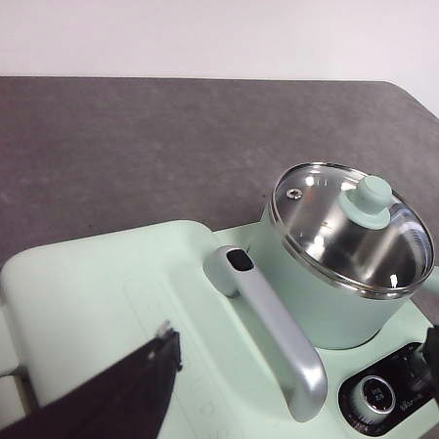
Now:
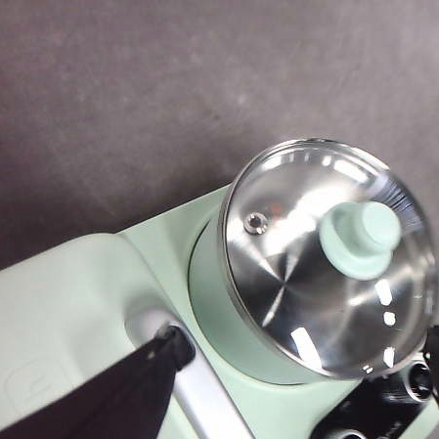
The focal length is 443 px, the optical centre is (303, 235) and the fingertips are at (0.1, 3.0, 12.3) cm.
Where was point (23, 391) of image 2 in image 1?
[135, 292]
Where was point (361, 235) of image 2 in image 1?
[365, 190]
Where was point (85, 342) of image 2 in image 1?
[175, 272]
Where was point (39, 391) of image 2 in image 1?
[145, 294]
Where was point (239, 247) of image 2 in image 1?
[284, 205]
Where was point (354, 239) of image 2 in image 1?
[361, 195]
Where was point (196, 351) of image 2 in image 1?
[254, 264]
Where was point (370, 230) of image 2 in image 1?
[370, 185]
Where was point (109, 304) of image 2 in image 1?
[193, 255]
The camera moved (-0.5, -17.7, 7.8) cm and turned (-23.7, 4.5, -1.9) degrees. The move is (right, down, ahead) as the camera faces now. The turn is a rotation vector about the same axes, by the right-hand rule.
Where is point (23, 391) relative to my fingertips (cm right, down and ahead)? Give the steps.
Match in image 1: (135, 292)
Lens distortion: small
Without the rotation = (135, 292) rotated by (23.7, -4.5, 1.9) degrees = (88, 97)
Parallax in y = 97 - 391 = -294 px
Pixels from centre = 97 - 235 = -138 px
Depth = (focal length · move down - pixels from centre · move ahead) / parallax = (443 · (-17.7) - (-138) · 7.8) / (-294) = (-7841.1 - (-1076.4)) / (-294) = -6764.7 / (-294) = 23.0 cm
Right of the camera = (x - centre x) · depth / focal length = (23 - 303) · 23.0 / 443 = -14.5 cm
Down from the camera = (y - centre y) · depth / focal length = (391 - 235) · 23.0 / 443 = 8.1 cm
Offset = (right, down, depth) - fingertips = (-14.5, 8.1, 23.0) - (0.1, 3.0, 12.3) = (-14.6, 5.1, 10.7) cm
If I closed now, would that point be between the fingertips? no
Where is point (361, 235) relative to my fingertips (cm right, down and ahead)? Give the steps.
Match in image 1: (365, 190)
Lens distortion: small
Without the rotation = (365, 190) rotated by (23.7, -4.5, 1.9) degrees = (341, -12)
Parallax in y = -12 - 235 = -247 px
Pixels from centre = -12 - 235 = -247 px
Depth = (focal length · move down - pixels from centre · move ahead) / parallax = (443 · (-17.7) - (-247) · 7.8) / (-247) = (-7841.1 - (-1926.6)) / (-247) = -5914.5 / (-247) = 23.9 cm
Right of the camera = (x - centre x) · depth / focal length = (361 - 303) · 23.9 / 443 = 3.1 cm
Down from the camera = (y - centre y) · depth / focal length = (235 - 235) · 23.9 / 443 = 0.0 cm
Offset = (right, down, depth) - fingertips = (3.1, 0.0, 23.9) - (0.1, 3.0, 12.3) = (3.0, -3.0, 11.6) cm
If I closed now, would that point be between the fingertips? no
